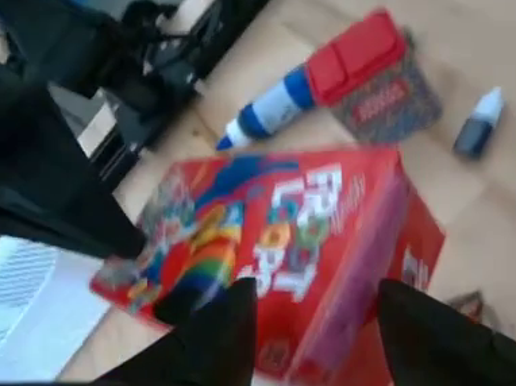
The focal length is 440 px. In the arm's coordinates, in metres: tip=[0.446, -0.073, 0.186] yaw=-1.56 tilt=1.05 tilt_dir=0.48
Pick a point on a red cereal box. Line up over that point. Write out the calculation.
Red cereal box: at (311, 222)
Spot straight below the gripper: (321, 301)
Gap right in the image ≈ -0.003 m
Gap up in the image ≈ 0.024 m
Image right, in the arm's axes = (cos(yaw), sin(yaw)) = (cos(-1.56), sin(-1.56)) = (0.011, -1.000)
Image up, in the arm's axes = (-sin(yaw), cos(yaw)) = (1.000, 0.011)
Move = gap right × image right + gap up × image up = -0.003 × (0.011, -1.000) + 0.024 × (1.000, 0.011) = (0.024, 0.003) m
Target = tip + move = (0.446, -0.073) + (0.024, 0.003) = (0.470, -0.070) m
Distance to move = √(0.024² + 0.003²) = 0.024 m
Lined up before the move (within 0.02 m)? 0.024 ≥ 0.02, so no
